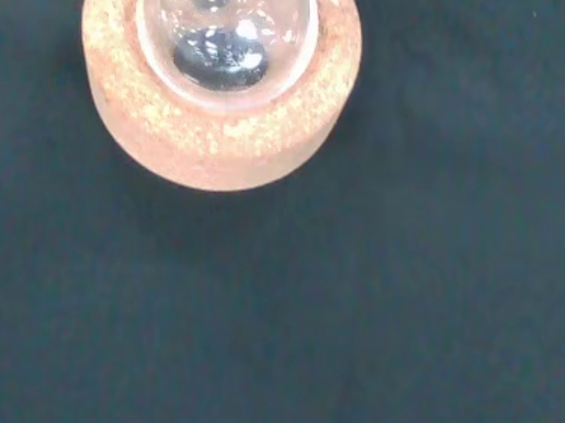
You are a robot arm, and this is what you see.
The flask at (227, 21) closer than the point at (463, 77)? yes
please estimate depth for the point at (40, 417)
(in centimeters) The depth of the point at (40, 417) is 25.4 centimeters.
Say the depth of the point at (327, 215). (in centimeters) The point at (327, 215) is at a depth of 28.1 centimeters.
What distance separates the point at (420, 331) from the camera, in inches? The z-distance from the camera to the point at (420, 331) is 10.8 inches.
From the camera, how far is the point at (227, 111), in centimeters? The point at (227, 111) lies at roughly 25.4 centimeters from the camera.
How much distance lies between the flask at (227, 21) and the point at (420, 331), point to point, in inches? Going straight from the flask at (227, 21) to the point at (420, 331) covers 4.2 inches.
